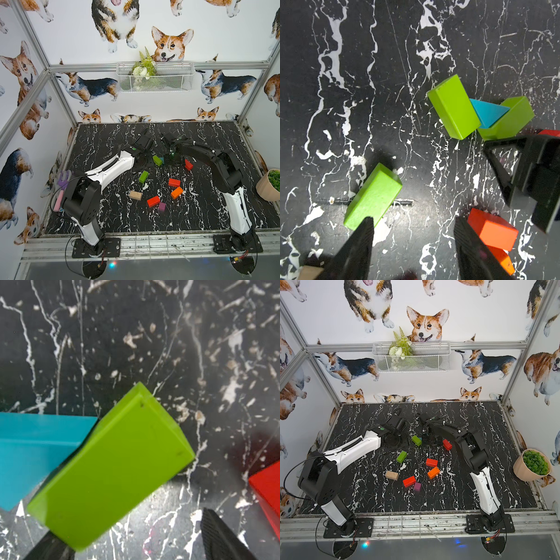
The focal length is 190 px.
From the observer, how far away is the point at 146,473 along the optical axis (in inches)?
2.68

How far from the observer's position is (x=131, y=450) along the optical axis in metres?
0.07

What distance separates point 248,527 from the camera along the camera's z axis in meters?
0.11

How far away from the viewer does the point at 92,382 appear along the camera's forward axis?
0.09 metres

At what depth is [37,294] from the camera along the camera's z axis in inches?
3.10

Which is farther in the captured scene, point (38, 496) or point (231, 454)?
point (231, 454)

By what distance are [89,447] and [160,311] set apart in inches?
2.37

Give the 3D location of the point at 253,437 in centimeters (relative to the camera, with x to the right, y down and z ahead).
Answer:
(5.8, 0.8, 9.6)

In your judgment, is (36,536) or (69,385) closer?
(69,385)

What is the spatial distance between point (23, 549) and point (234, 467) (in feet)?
0.44

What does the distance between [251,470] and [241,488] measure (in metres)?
0.01

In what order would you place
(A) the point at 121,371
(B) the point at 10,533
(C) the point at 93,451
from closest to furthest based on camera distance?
(C) the point at 93,451, (A) the point at 121,371, (B) the point at 10,533

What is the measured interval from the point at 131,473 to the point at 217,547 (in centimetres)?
5.0

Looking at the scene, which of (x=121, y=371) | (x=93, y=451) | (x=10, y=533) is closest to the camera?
(x=93, y=451)

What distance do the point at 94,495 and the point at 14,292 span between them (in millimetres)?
84

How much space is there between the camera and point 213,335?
8.2 cm

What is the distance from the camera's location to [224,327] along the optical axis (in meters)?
0.08

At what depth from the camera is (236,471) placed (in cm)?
10.2

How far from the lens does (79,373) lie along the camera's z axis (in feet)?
0.29

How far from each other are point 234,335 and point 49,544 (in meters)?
0.11

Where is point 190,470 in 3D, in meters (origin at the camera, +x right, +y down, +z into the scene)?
(0.027, 0.025, 0.102)

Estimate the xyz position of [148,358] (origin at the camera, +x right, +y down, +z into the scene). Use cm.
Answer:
(0.4, -2.6, 8.6)
